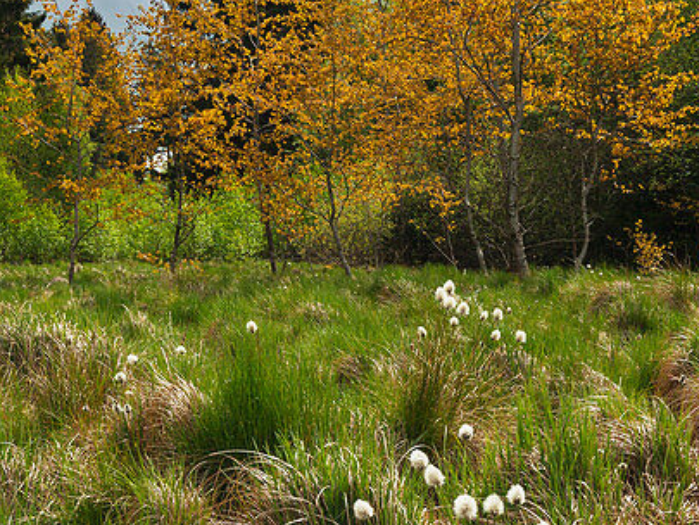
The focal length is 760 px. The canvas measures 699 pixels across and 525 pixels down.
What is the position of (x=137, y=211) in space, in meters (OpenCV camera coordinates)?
(-4.08, -1.04, 14.49)

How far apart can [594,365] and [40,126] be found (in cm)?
1247

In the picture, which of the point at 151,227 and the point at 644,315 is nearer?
the point at 644,315

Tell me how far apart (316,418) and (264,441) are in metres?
0.24

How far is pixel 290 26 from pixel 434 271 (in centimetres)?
441

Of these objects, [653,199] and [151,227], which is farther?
[151,227]

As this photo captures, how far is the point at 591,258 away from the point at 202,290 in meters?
10.7

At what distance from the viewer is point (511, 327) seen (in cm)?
565

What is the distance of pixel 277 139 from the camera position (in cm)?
1250

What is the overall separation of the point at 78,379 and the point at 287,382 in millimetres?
1393

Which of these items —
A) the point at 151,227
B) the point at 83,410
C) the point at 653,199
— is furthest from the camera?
the point at 151,227

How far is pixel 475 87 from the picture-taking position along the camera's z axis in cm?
1167

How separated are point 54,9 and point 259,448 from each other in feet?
45.9

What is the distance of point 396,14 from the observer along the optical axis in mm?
10242

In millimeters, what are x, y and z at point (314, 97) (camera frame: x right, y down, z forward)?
(-502, -2412, 10767)

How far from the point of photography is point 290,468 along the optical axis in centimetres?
272

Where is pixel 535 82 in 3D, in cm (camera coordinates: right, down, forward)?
(313, -308, 1260)

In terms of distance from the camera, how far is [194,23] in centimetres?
1339

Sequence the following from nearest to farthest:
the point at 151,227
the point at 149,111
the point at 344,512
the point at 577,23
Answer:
the point at 344,512 < the point at 577,23 < the point at 149,111 < the point at 151,227

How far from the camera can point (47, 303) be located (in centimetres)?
842

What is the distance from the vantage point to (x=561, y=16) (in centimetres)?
1045

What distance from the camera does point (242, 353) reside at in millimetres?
3935

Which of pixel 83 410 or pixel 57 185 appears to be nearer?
pixel 83 410
